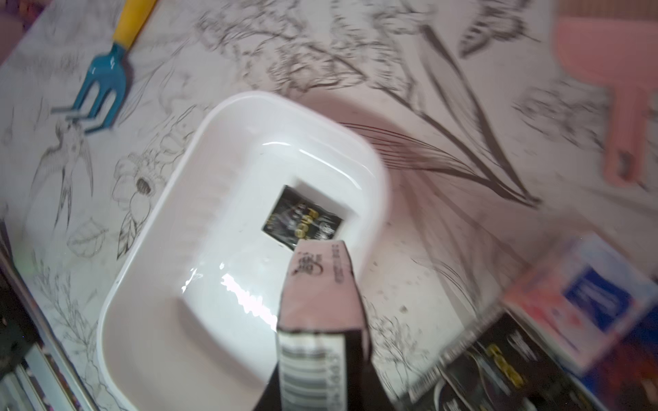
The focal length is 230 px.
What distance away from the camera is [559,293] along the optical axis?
0.163 meters

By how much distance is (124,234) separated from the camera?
0.879 ft

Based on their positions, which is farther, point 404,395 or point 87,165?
point 87,165

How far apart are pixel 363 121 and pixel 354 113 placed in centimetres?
1.3

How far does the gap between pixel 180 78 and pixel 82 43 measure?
176 millimetres

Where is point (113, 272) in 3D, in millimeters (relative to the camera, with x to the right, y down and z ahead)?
(-240, 76, 264)

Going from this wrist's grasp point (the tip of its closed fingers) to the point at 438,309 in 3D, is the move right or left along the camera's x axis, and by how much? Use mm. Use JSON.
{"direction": "right", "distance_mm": 99}

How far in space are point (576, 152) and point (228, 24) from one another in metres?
0.380

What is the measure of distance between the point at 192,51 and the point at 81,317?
31.9cm

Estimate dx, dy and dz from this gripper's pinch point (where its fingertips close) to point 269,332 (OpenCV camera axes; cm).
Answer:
(-5.3, 6.6, 12.6)

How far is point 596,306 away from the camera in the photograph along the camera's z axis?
15.8 centimetres

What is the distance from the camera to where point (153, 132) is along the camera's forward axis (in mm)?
279

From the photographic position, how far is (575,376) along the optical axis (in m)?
0.159

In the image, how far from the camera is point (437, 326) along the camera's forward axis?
0.653 feet

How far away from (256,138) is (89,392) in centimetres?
31.4

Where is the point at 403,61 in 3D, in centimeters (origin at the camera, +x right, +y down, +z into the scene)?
(8.1, -13.3, 23.6)

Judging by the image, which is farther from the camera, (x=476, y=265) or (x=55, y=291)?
(x=55, y=291)

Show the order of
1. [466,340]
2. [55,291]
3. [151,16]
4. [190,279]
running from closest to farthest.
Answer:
[466,340], [190,279], [55,291], [151,16]

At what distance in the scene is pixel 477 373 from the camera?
0.560 ft

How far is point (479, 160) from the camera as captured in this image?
21.0 cm

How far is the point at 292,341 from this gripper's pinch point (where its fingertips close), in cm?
4.4

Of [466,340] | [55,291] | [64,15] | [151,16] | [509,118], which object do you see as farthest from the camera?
[64,15]

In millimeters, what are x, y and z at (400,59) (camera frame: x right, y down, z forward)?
(78, -136, 237)

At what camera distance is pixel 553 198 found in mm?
196

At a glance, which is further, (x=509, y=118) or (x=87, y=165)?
(x=87, y=165)

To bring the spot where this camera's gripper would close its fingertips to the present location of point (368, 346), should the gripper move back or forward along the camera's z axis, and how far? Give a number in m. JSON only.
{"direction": "back", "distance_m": 0.023}

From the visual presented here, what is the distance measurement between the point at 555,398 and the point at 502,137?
0.618ft
